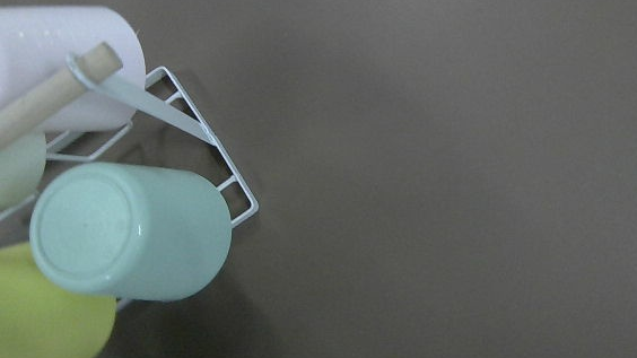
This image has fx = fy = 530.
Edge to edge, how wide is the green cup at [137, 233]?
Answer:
roughly 6.3cm
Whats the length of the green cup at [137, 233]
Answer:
Maybe 10.2cm.
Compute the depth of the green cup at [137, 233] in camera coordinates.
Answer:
23.5cm.
